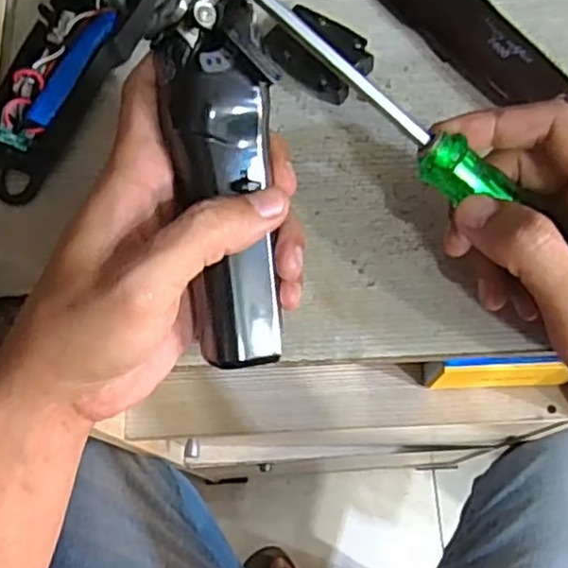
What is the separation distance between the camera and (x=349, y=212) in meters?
0.345

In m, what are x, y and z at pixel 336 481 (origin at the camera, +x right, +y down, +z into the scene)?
(0.090, 0.333, 1.190)

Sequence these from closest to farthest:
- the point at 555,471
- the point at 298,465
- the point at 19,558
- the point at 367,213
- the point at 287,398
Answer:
the point at 19,558 < the point at 367,213 < the point at 287,398 < the point at 555,471 < the point at 298,465

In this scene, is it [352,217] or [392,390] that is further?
[392,390]

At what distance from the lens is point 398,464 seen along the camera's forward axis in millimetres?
1186

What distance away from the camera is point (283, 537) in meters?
1.135

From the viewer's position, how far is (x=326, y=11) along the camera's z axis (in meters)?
0.380

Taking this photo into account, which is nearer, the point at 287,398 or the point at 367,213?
the point at 367,213

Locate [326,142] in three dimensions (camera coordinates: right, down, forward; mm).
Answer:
(22, -72, 356)

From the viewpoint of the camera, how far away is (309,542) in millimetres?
1136

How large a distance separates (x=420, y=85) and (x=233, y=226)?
0.519 feet

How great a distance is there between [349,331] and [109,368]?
113 millimetres

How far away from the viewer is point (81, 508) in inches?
24.47

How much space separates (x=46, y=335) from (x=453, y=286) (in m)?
0.182

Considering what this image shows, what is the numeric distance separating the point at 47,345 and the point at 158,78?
0.117 meters

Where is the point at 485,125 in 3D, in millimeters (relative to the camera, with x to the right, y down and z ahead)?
(81, -64, 279)

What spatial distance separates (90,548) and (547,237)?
1.647ft

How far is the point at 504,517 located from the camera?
0.675 m

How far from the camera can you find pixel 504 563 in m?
0.638

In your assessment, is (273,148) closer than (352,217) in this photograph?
Yes

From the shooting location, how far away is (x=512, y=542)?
65.0 centimetres

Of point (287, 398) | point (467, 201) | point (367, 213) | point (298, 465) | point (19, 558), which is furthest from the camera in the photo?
point (298, 465)

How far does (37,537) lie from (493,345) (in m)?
0.219
